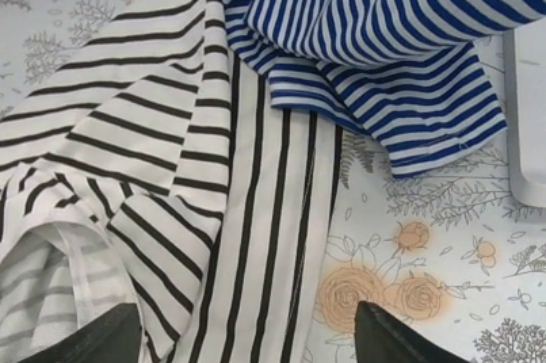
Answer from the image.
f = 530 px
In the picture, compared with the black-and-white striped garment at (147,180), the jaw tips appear lower.
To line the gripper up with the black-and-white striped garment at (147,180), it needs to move 6.9 cm to the left.
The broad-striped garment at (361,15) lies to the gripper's right.
